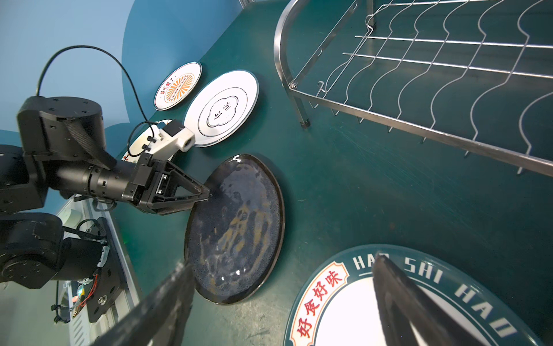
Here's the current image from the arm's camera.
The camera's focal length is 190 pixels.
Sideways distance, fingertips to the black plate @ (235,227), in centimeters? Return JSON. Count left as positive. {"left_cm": 6.4}
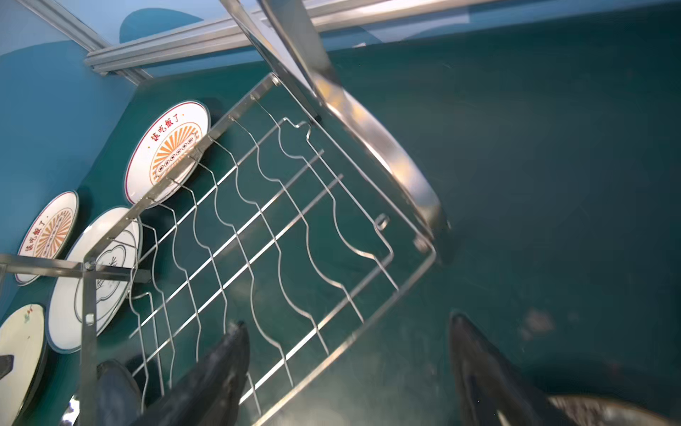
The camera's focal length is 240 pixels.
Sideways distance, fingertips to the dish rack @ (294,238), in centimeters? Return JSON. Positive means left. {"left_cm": 5.5}
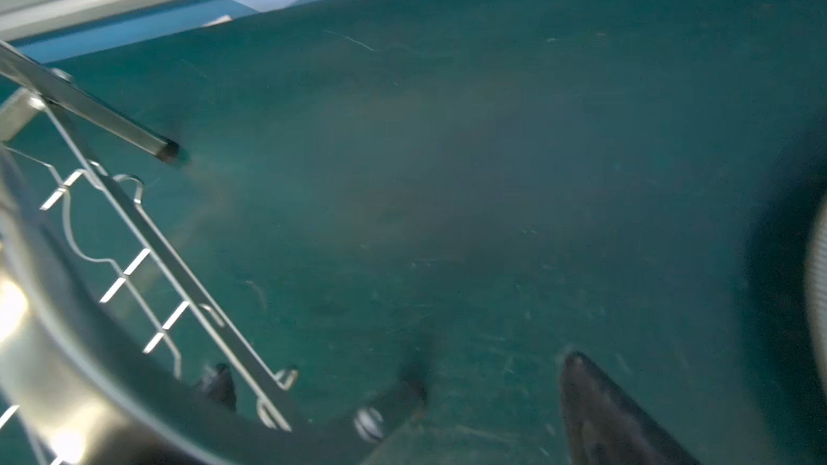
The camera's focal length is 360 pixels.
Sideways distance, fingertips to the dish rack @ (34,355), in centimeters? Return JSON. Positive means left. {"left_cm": 6.0}
